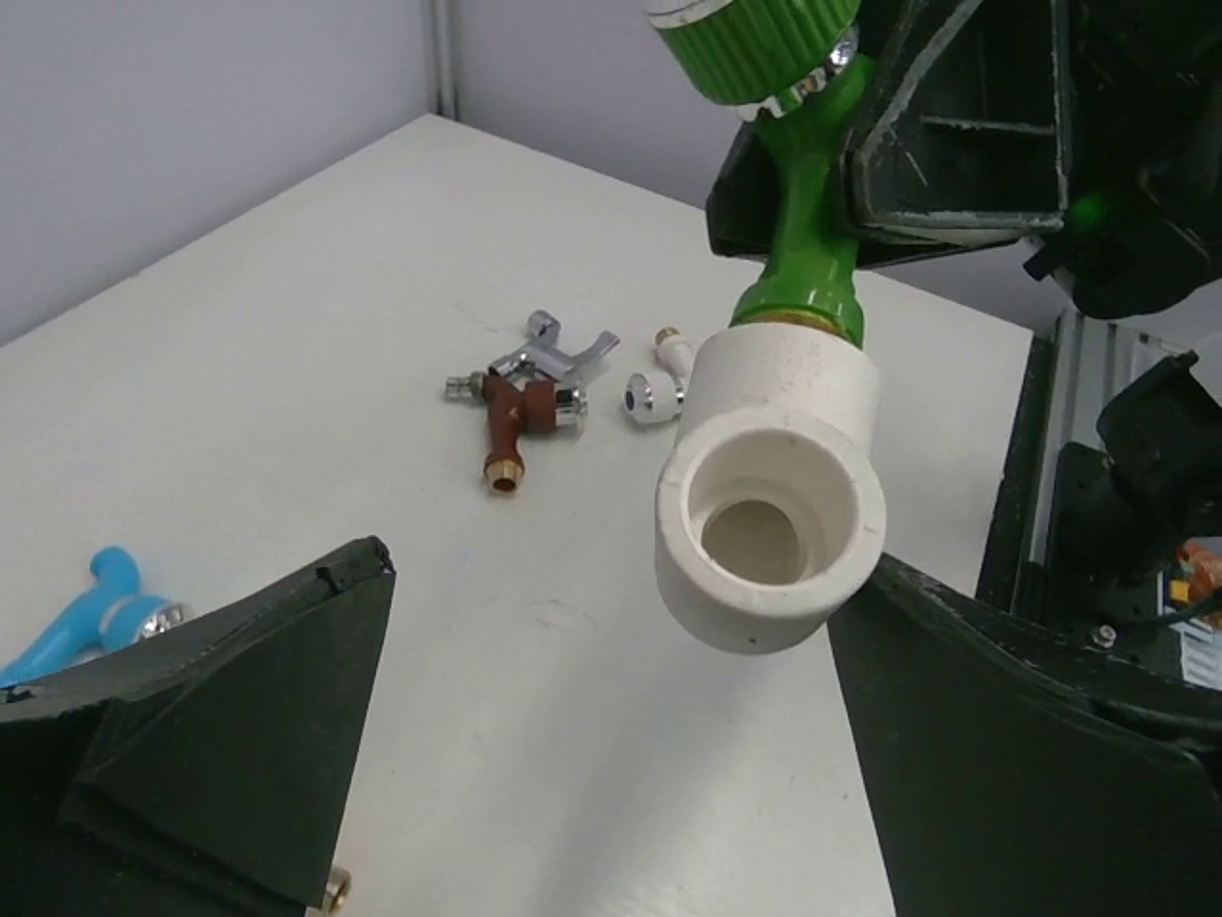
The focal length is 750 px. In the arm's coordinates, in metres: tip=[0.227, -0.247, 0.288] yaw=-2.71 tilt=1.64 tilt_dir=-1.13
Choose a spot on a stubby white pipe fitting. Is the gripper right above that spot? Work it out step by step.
Stubby white pipe fitting: at (770, 495)
Where the gripper would land: (548, 906)
Error right in the image ≈ 0.026 m
Error up in the image ≈ -0.004 m
Image right, in the arm's axes = (cos(yaw), sin(yaw)) = (cos(-2.71), sin(-2.71)) = (-0.908, -0.418)
Image up, in the arm's axes = (-sin(yaw), cos(yaw)) = (0.418, -0.908)
Move = error right × image right + error up × image up = 0.026 × (-0.908, -0.418) + (-0.004) × (0.418, -0.908) = (-0.025, -0.007) m
New position = tip + move = (0.227, -0.247) + (-0.025, -0.007) = (0.202, -0.254) m
Length of the move = √((-0.025)² + (-0.007)²) = 0.026 m
Lined up (within 0.02 m)? 0.026 ≥ 0.02, so no
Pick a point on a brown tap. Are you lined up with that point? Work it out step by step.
Brown tap: at (537, 409)
Where the gripper would land: (548, 906)
Error right in the image ≈ -0.028 m
Error up in the image ≈ 0.298 m
Image right, in the arm's axes = (cos(yaw), sin(yaw)) = (cos(-2.71), sin(-2.71)) = (-0.908, -0.418)
Image up, in the arm's axes = (-sin(yaw), cos(yaw)) = (0.418, -0.908)
Move = error right × image right + error up × image up = -0.028 × (-0.908, -0.418) + 0.298 × (0.418, -0.908) = (0.150, -0.259) m
New position = tip + move = (0.227, -0.247) + (0.150, -0.259) = (0.377, -0.506) m
Length of the move = √(0.150² + (-0.259)²) = 0.299 m
Lined up (within 0.02 m)? 0.299 ≥ 0.02, so no
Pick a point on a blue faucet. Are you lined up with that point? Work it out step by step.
Blue faucet: at (107, 616)
Where the gripper would land: (548, 906)
Error right in the image ≈ -0.238 m
Error up in the image ≈ 0.119 m
Image right, in the arm's axes = (cos(yaw), sin(yaw)) = (cos(-2.71), sin(-2.71)) = (-0.908, -0.418)
Image up, in the arm's axes = (-sin(yaw), cos(yaw)) = (0.418, -0.908)
Move = error right × image right + error up × image up = -0.238 × (-0.908, -0.418) + 0.119 × (0.418, -0.908) = (0.266, -0.009) m
New position = tip + move = (0.227, -0.247) + (0.266, -0.009) = (0.493, -0.256) m
Length of the move = √(0.266² + (-0.009)²) = 0.266 m
Lined up (within 0.02 m)? 0.266 ≥ 0.02, so no
